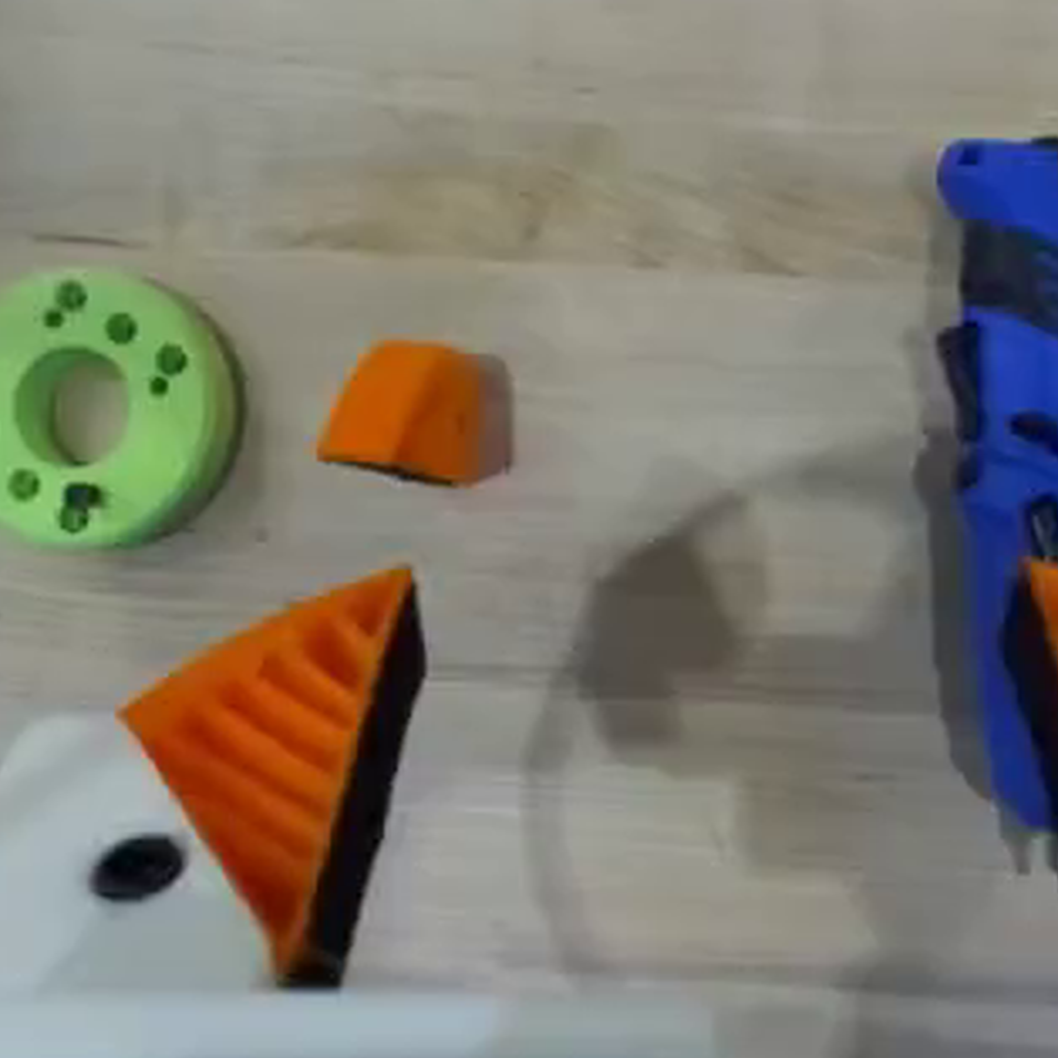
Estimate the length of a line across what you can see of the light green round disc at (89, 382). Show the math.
Actual span ≈ 8.7 cm
Edge pixels: (89, 271), (89, 547)
Span in the image = 547 − 271 = 276 px
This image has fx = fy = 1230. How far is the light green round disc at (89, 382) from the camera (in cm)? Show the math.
Distance = focal length × actual span / span in the image = 1230 × 8.7 / 276 = 38.8 cm
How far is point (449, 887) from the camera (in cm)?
39.7
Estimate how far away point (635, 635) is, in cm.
39.6
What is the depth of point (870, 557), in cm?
39.4
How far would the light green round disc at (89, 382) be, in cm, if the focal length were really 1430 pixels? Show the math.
Distance = focal length × actual span / span in the image = 1430 × 8.7 / 276 = 45.1 cm
